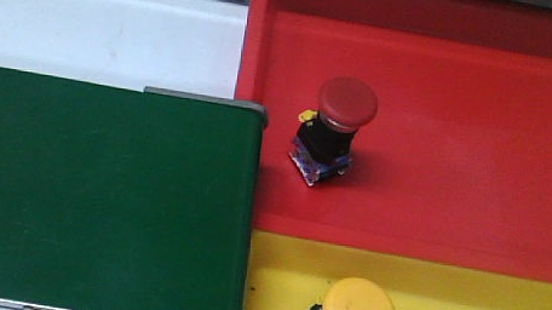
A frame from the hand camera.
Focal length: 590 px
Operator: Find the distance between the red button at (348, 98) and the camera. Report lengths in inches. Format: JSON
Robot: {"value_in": 14.7}
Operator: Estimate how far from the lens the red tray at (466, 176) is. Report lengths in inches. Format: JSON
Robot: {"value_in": 17.5}
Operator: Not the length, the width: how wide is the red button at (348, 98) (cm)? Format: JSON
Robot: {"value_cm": 3.7}
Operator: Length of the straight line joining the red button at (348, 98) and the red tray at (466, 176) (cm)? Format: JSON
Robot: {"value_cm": 13.5}
